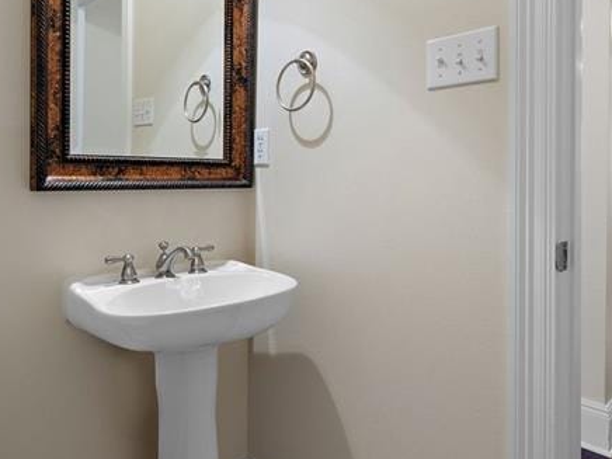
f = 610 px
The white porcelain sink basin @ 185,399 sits 5 ft from the camera.
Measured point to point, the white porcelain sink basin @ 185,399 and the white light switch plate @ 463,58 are 3 ft apart.
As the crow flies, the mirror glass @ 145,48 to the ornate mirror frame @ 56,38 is 1 ft.
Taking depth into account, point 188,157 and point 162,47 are 1 ft apart.
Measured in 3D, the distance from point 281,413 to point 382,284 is 2 ft.
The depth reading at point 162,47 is 5 ft.
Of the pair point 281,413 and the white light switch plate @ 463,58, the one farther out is point 281,413.
